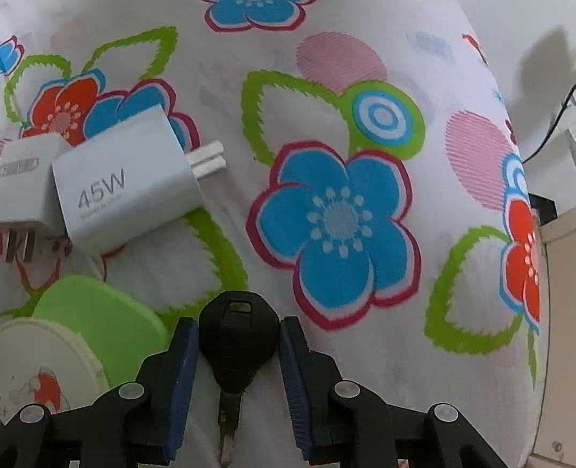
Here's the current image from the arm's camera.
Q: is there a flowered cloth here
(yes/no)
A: Yes.
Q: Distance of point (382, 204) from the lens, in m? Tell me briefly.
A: About 0.149 metres.
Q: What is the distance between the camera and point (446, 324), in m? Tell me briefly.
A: Around 0.136 metres.
